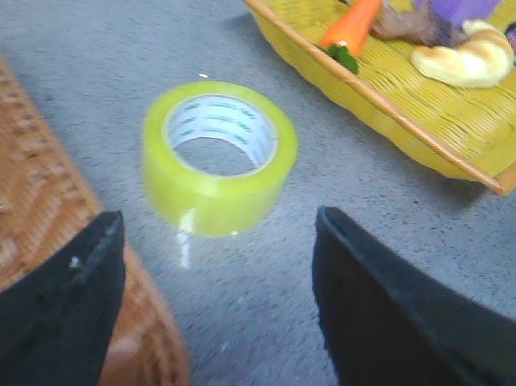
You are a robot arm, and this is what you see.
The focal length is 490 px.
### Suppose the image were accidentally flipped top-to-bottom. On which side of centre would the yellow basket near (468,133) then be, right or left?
right

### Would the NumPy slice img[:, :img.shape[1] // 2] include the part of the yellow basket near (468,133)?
no

